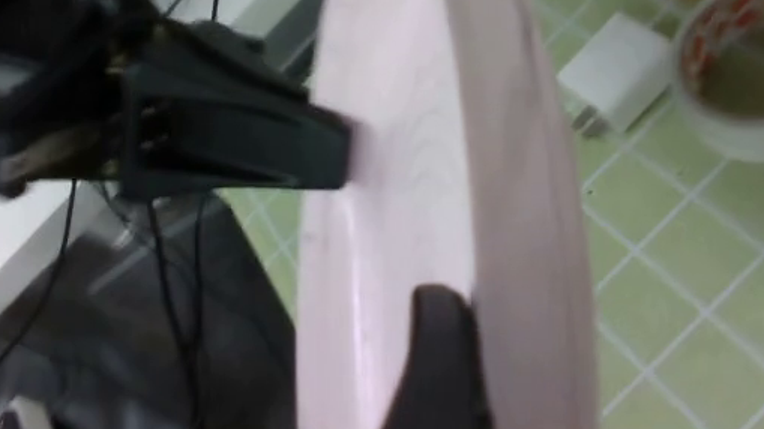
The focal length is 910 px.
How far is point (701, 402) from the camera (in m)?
0.402
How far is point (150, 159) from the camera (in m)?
0.288
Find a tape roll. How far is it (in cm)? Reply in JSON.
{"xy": [743, 66], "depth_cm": 46.8}
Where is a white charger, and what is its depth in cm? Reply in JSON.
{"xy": [623, 71], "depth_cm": 48.2}
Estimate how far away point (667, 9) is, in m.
0.516
